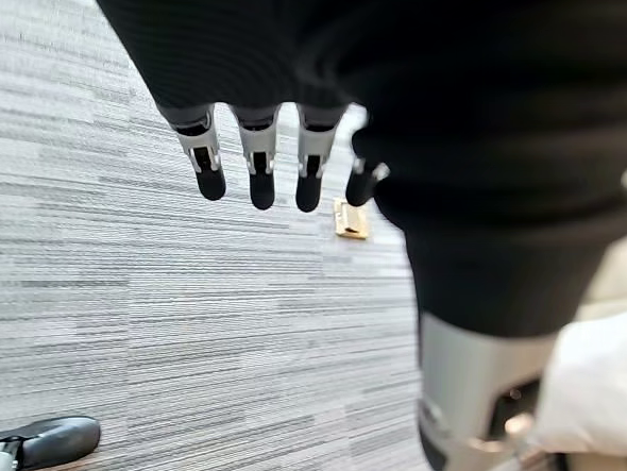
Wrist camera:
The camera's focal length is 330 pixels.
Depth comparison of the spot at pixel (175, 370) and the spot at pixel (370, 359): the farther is the spot at pixel (370, 359).
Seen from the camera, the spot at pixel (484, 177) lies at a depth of 0.050 meters.
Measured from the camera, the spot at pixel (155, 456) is 0.521 meters away.
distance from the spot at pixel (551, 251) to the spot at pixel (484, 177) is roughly 0.015 meters
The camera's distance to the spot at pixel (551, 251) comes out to 0.050 meters.
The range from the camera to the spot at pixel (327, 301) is 0.760 meters.
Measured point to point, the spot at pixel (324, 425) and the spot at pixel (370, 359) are 0.183 meters apart.
